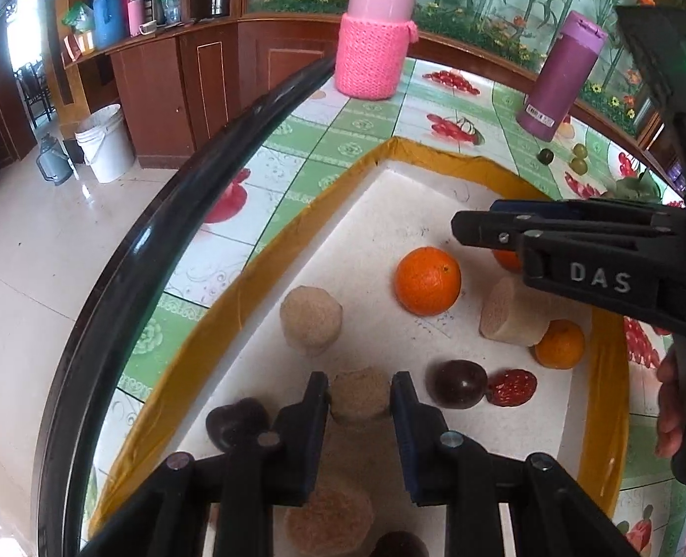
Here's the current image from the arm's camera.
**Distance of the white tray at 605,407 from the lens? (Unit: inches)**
approx. 4.1 inches

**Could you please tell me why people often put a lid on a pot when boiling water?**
A lid traps heat and steam, so the water comes to a boil faster and uses less energy.

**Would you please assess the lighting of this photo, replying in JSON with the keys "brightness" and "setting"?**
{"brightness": "moderate, with a bright area at the far left", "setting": "indoors"}

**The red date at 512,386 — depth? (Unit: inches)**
approx. 5.1 inches

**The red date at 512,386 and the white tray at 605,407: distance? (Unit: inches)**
approx. 2.4 inches

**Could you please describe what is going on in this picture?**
A black gripper is reaching over a shallow white tray with yellowish-brown edges that holds oranges, a wrinkled red fruit, dark rounded items and pale tan pieces. The tray rests on a table with a green and white fruit-patterned covering, and another black gripper marked "DAS" comes in from the right. Behind the table are wooden cabinets, a white bucket on a tiled floor and a wall decorated with flowers and greenery.

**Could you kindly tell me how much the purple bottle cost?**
I'm sorry, but the bottle's price can't be determined from the photo.

